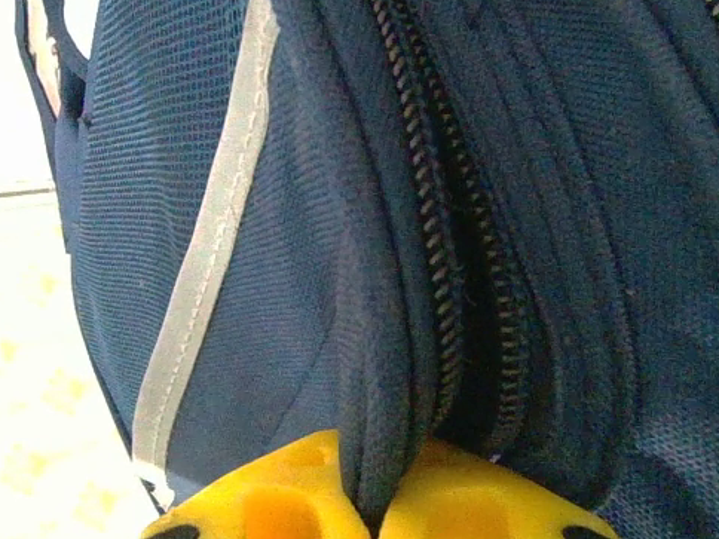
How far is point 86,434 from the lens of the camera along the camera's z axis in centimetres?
73.8

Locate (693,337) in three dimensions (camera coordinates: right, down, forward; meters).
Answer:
(0.041, 0.008, 0.069)

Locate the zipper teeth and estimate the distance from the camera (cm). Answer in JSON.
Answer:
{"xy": [440, 263], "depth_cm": 6.7}

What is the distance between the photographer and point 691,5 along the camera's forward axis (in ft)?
0.196

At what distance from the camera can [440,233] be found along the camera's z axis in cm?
6.7

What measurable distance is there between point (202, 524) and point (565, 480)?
4.8 centimetres

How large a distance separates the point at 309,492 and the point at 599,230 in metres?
0.048

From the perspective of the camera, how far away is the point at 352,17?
65 mm

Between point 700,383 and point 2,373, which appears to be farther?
point 2,373

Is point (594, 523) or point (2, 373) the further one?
point (2, 373)

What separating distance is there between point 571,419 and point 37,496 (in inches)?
30.48

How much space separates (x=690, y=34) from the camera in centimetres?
6.0

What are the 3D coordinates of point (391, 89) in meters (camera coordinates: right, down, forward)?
(0.004, -0.021, 0.066)

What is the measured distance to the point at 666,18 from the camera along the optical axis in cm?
6.1

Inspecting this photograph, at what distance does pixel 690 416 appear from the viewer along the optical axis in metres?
0.072

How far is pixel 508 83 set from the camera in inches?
2.71

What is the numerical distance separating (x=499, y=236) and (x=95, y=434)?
2.572 ft

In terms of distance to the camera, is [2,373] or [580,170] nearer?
[580,170]
